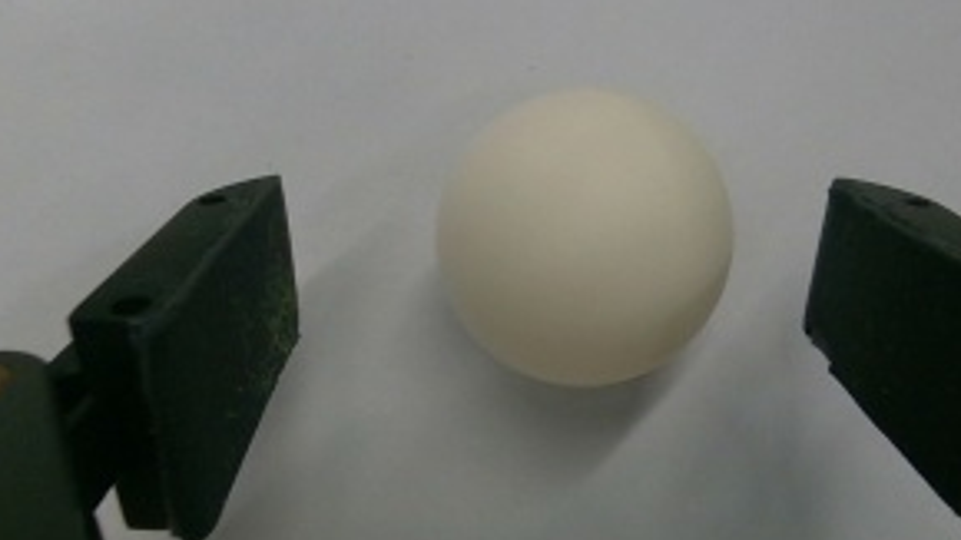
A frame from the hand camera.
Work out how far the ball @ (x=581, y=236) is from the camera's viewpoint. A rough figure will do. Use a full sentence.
The depth of the ball @ (x=581, y=236) is 8 cm.

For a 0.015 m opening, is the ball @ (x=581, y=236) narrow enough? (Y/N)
N

